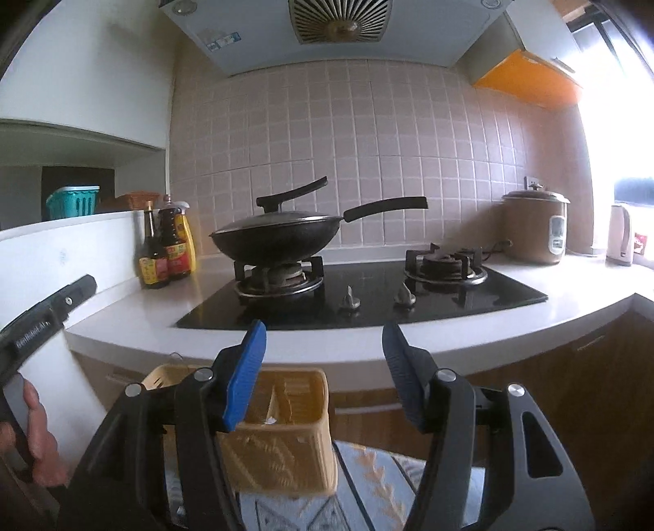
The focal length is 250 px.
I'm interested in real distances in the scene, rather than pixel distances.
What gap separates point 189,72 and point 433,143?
3.376 ft

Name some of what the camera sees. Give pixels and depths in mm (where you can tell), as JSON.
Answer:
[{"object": "brown rice cooker", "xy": [536, 228], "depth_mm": 590}, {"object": "white counter", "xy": [436, 338], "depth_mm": 316}, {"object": "lidded wok", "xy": [278, 240], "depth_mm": 463}, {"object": "black gas hob", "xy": [368, 297], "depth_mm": 483}, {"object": "patterned cloth", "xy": [368, 490]}]

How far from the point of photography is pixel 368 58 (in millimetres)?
688

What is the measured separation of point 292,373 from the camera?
217 mm

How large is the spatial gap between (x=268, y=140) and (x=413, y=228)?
58.8 centimetres

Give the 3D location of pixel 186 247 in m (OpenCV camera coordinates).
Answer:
(-0.480, -0.065, 0.769)

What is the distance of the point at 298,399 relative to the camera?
22.0 centimetres

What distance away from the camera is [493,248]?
2.384 feet

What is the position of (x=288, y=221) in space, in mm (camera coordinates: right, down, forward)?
(-67, -82, 449)

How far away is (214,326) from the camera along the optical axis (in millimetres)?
393

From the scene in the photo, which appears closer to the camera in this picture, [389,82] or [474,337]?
[474,337]

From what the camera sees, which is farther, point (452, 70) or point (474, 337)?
point (452, 70)

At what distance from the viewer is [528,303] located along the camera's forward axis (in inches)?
14.18

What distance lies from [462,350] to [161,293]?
706 mm

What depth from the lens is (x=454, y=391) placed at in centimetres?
6.3

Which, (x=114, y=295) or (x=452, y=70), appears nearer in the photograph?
(x=114, y=295)

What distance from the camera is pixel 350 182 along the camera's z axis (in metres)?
0.807

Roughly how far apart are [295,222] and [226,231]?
0.139 meters
